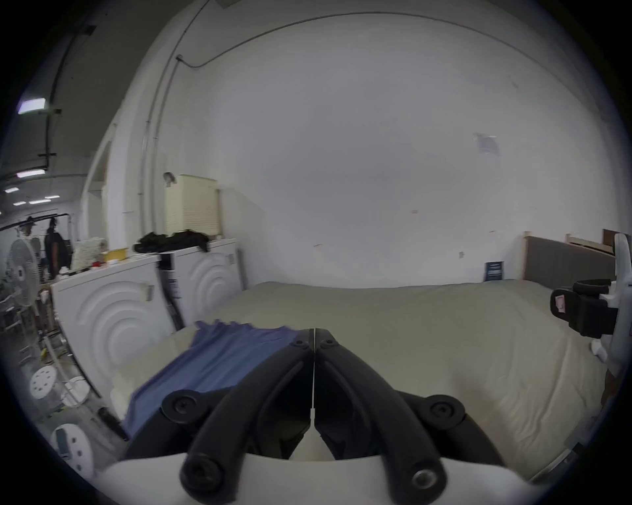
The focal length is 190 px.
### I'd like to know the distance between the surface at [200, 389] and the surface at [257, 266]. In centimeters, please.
About 111.9 centimetres, straight-line.

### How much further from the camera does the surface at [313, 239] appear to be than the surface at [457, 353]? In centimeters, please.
My estimate is 84.6 centimetres.

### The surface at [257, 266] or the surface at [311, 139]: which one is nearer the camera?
I'd say the surface at [311, 139].

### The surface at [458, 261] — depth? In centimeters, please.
It's roughly 101.8 centimetres from the lens.

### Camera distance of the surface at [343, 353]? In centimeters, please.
About 8.2 centimetres.

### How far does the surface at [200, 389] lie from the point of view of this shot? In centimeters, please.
The depth is 35.1 centimetres.

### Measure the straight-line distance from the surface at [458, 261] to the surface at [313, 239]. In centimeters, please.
roughly 100.6 centimetres

